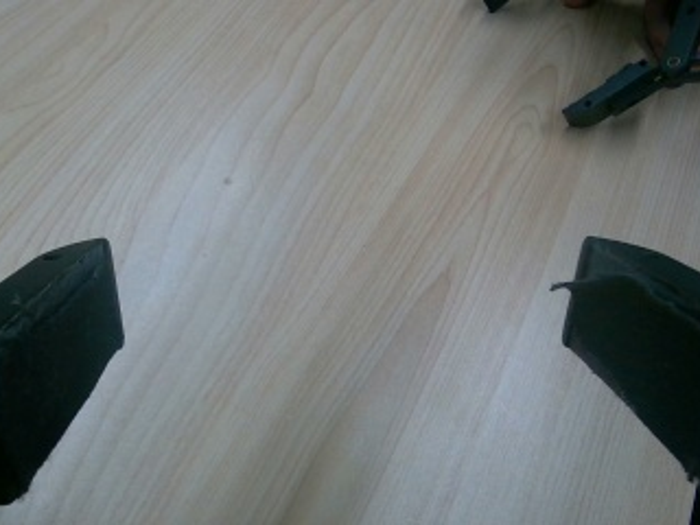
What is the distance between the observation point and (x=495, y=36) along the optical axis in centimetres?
29.4

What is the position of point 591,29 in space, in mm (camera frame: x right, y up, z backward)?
(149, 144, -306)

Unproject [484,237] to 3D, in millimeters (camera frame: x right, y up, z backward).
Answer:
(63, 12, -233)

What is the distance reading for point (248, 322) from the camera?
20.1 centimetres

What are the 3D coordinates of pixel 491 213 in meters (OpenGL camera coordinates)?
(0.068, 0.024, -0.239)

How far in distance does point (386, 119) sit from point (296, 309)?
4.61 inches

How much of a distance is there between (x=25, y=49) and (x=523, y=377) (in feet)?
1.007

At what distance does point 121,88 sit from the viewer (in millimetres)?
245

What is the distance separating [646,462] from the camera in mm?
198

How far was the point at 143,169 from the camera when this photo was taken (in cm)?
22.6

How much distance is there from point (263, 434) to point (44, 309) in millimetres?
133

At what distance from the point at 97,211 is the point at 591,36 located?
11.96 inches

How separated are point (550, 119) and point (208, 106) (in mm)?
186

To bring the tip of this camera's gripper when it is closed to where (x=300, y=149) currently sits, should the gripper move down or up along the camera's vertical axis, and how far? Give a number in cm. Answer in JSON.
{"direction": "up", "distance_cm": 5.9}

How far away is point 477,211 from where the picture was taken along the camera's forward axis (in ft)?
0.784

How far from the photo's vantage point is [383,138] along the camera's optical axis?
25.0 cm

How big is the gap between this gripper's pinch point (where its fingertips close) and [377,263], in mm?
109

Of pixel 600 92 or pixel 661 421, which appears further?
pixel 600 92

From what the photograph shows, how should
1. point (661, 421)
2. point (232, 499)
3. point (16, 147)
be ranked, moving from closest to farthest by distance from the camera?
1. point (661, 421)
2. point (232, 499)
3. point (16, 147)

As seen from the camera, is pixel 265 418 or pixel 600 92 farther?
pixel 600 92

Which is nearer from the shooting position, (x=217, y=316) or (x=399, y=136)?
(x=217, y=316)

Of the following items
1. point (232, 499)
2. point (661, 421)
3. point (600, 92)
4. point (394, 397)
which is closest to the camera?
point (661, 421)

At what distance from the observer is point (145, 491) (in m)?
0.169

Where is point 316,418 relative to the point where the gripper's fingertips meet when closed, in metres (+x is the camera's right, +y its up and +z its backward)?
(-0.014, -0.060, -0.077)

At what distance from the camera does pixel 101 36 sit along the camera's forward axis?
0.258m

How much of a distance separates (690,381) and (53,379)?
0.091 meters

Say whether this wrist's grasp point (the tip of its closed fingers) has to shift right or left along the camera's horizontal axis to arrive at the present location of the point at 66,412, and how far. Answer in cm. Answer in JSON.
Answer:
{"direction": "left", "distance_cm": 4.4}
